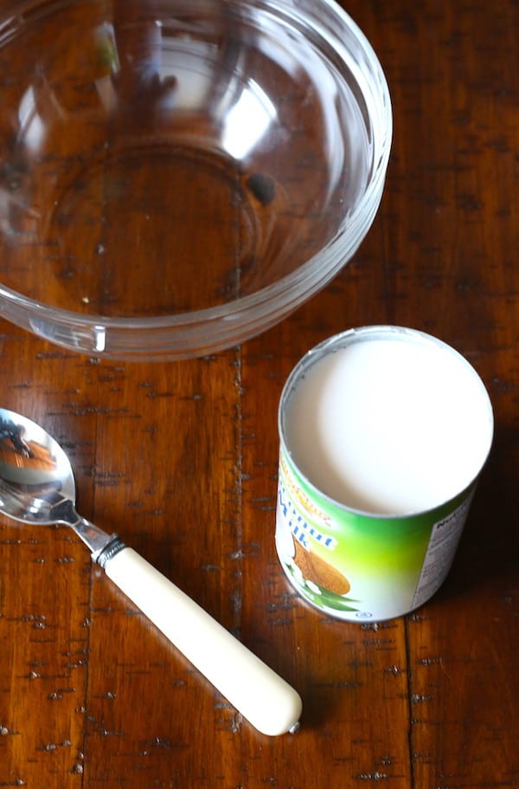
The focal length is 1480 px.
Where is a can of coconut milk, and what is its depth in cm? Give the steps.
Position in the image: (377, 468)
Edge pixels: (349, 619), (403, 328)
Span in the image = √((403 − 349)² + (619 − 328)²) = 296 px
True span ≈ 10.7 cm
Distance from the camera = focal length × true span / span in the image = 1480 × 10.7 / 296 = 53.5 cm
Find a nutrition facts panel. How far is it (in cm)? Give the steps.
Position in the image: (440, 552)
Edge pixels: (416, 607), (472, 491)
Span in the image = √((472 − 416)² + (607 − 491)²) = 129 px
True span ≈ 4.7 cm
Distance from the camera = focal length × true span / span in the image = 1480 × 4.7 / 129 = 53.9 cm
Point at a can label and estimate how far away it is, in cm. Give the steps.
Position in the image: (362, 551)
Edge pixels: (276, 533), (449, 568)
Span in the image = √((449 − 276)² + (568 − 533)²) = 177 px
True span ≈ 6.4 cm
Distance from the camera = focal length × true span / span in the image = 1480 × 6.4 / 177 = 53.5 cm
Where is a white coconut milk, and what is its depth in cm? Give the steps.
Position in the image: (389, 423)
Edge pixels: (284, 424), (491, 423)
Span in the image = √((491 − 284)² + (424 − 423)²) = 207 px
True span ≈ 7.5 cm
Distance from the camera = focal length × true span / span in the image = 1480 × 7.5 / 207 = 53.6 cm
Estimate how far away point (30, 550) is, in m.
0.600
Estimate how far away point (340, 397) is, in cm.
54.1
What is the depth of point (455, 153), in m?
0.682
